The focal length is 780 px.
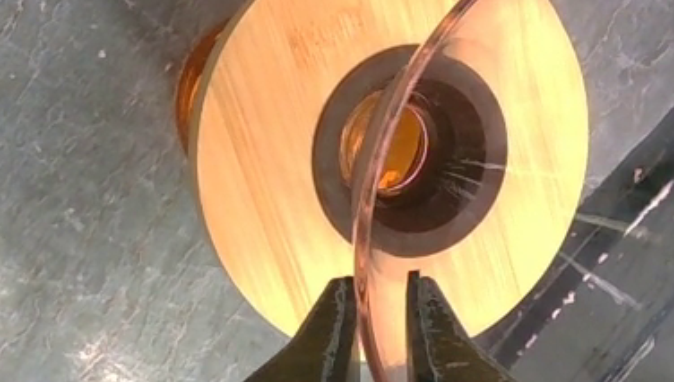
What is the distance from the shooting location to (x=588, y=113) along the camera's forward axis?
0.211 m

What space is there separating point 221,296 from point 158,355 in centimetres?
3.7

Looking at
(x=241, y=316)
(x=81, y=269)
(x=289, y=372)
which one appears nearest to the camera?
(x=289, y=372)

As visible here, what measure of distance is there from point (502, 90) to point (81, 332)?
0.686ft

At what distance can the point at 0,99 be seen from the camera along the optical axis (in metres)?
0.304

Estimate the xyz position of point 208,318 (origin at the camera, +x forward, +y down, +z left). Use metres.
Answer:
(0.349, 0.057, 0.056)

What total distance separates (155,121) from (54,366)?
11.0cm

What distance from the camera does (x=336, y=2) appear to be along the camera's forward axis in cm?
19.8

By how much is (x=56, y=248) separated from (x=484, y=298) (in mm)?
183

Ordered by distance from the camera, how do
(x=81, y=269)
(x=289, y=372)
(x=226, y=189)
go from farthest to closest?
(x=81, y=269)
(x=226, y=189)
(x=289, y=372)

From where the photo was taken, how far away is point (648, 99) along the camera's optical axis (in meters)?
0.203

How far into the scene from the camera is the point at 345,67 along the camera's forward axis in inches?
7.96

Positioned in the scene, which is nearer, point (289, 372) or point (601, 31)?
point (289, 372)

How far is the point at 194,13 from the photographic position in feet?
1.063

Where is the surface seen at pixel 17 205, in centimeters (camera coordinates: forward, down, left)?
(31.2, 0.6, 12.5)

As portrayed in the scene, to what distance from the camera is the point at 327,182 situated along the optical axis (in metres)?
0.205

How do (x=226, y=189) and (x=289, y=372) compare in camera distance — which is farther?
(x=226, y=189)

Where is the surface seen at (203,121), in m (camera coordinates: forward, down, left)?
(0.192, -0.017, 0.032)

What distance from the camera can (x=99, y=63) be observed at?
12.38 inches

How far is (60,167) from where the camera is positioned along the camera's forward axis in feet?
1.037

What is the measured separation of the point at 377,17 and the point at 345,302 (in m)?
0.100
